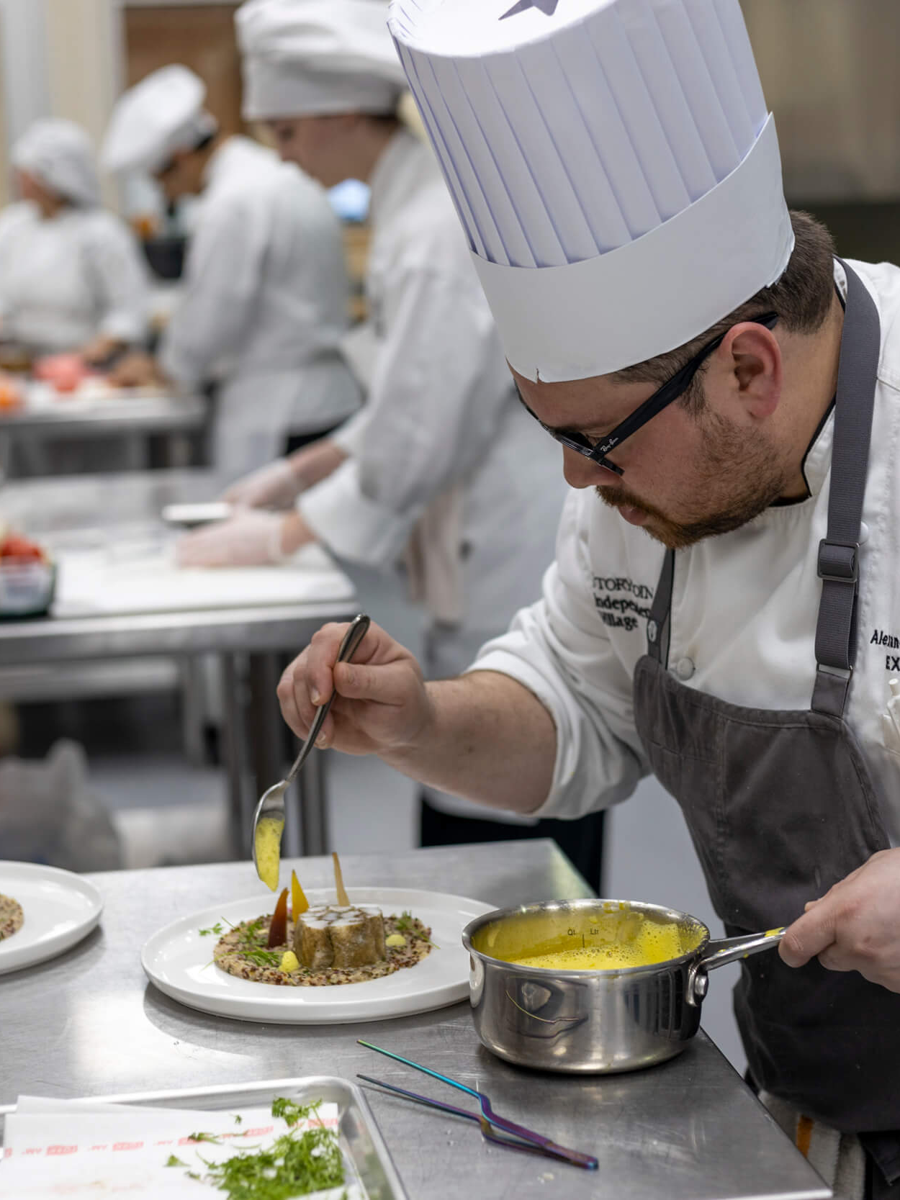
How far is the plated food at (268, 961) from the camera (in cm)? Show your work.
Opposite edges: (213, 954), (432, 948)
Actual size ≈ 17.8 cm
Size in the image = √((432 - 213)² + (954 - 948)²) = 219 px
Focal length ≈ 1640 px
Depth = focal length × actual size / size in the image = 1640 × 17.8 / 219 = 133.3 cm
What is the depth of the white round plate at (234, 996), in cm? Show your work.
Opposite edges: (143, 968), (462, 946)
Actual size ≈ 24.7 cm
Size in the image = √((462 - 143)² + (968 - 946)²) = 320 px
Depth = focal length × actual size / size in the image = 1640 × 24.7 / 320 = 126.6 cm
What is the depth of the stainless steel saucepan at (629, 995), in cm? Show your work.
Opposite edges: (462, 932), (784, 932)
Actual size ≈ 22.0 cm
Size in the image = 784 - 462 = 322 px
Depth = focal length × actual size / size in the image = 1640 × 22.0 / 322 = 112.0 cm
